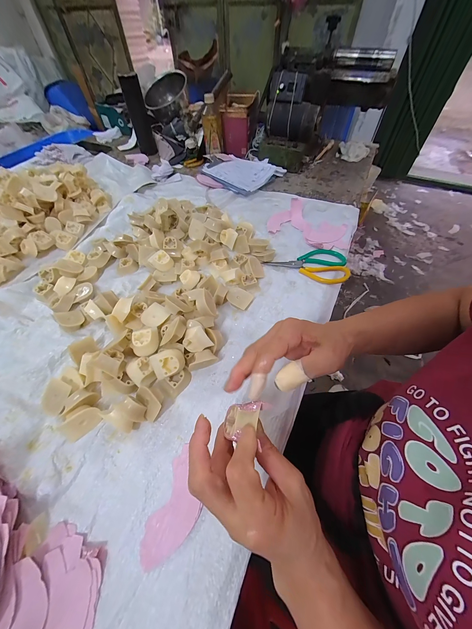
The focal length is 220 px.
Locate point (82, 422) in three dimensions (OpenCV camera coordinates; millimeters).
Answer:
(-222, 156, 322)

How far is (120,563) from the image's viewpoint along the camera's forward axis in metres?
0.254

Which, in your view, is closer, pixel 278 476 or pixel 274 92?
pixel 278 476

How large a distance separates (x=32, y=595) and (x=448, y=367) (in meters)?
0.478

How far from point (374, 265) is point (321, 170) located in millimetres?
959

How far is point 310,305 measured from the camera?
1.477 ft

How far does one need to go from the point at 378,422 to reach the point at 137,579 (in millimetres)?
316

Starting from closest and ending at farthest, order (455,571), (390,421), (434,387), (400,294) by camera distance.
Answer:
1. (455,571)
2. (434,387)
3. (390,421)
4. (400,294)

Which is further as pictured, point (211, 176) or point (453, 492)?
point (211, 176)

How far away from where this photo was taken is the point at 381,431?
0.746ft

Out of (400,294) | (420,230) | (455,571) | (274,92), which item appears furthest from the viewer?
(420,230)

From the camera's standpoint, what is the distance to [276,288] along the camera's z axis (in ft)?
1.578

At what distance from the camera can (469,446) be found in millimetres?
163

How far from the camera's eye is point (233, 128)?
76.0cm

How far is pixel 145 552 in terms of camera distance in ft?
0.844

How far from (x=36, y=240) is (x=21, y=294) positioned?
0.146m

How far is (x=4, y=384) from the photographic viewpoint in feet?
1.146

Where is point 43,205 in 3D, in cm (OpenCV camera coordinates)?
(-50.5, -28.7, 58.6)

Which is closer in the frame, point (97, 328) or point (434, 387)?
point (434, 387)

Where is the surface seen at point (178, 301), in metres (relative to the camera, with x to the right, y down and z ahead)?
(-0.110, -0.024, 0.425)

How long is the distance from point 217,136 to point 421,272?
1486mm

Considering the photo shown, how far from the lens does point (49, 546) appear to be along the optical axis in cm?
25.8

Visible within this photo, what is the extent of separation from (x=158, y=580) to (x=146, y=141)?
1.166 meters
